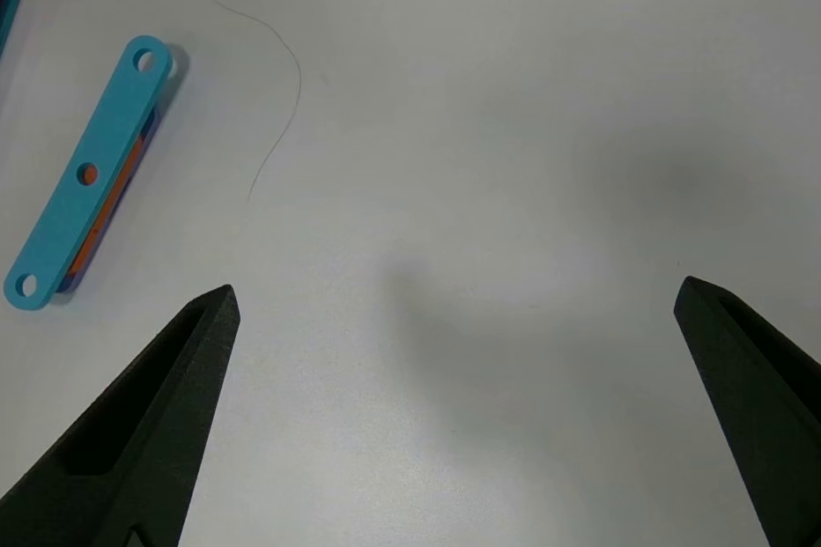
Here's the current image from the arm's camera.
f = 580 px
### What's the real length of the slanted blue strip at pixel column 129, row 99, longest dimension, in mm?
It's 117 mm long.

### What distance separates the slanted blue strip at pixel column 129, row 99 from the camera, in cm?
That's 22.3 cm.

